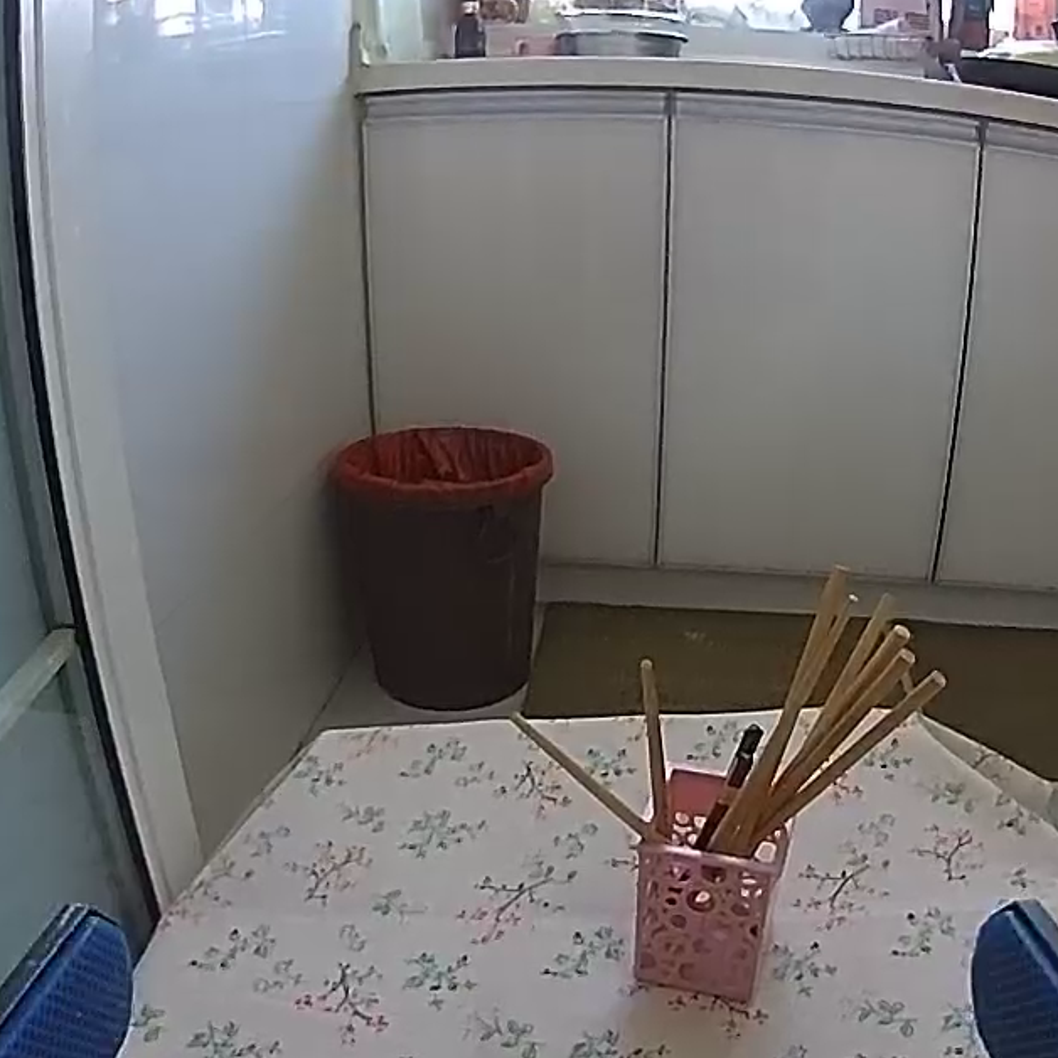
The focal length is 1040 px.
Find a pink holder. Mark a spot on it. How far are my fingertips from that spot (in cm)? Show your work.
Where the fingertips would meet: pixel (554, 899), depth ~ 13.1 cm
Pink holder: pixel (703, 908), depth ~ 51.4 cm
Ahead = object depth - fingertip depth = 51.4 - 13.1 = 38.3 cm
Right of the fingertips ~ 7.5 cm
Down from the fingertips ~ 10.8 cm
Distance = sqrt(ahead**2 + right**2 + down**2) = sqrt(38.3**2 + 7.5**2 + 10.8**2) = 40.5 cm
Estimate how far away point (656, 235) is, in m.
1.258
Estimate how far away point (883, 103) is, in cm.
113.9
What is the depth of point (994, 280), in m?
1.223
